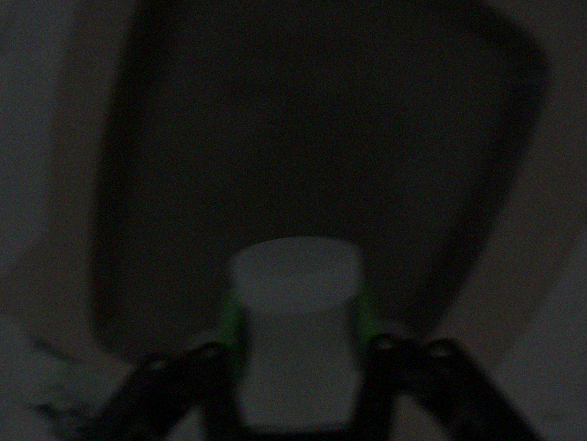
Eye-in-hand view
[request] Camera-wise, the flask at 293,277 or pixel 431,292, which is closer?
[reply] Comparing the flask at 293,277 with pixel 431,292, the nearer to the camera is the flask at 293,277.
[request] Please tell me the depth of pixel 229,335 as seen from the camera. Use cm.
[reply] From where the picture was taken, pixel 229,335 is about 11.5 centimeters away.
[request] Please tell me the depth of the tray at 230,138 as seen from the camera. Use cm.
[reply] From the viewpoint of this photo, the tray at 230,138 is 22.6 centimeters away.
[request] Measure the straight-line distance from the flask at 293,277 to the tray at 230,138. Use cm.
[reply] Going straight from the flask at 293,277 to the tray at 230,138 covers 14.2 centimeters.
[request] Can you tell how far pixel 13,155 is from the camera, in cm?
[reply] The z-distance from the camera to pixel 13,155 is 23.9 centimeters.
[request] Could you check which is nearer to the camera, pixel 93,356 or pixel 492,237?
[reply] Between pixel 93,356 and pixel 492,237, the one that comes first in depth is pixel 492,237.
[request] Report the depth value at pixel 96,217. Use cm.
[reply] In this image, the depth of pixel 96,217 is roughly 23.2 centimeters.
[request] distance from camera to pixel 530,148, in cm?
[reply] The depth at pixel 530,148 is 21.5 centimeters.
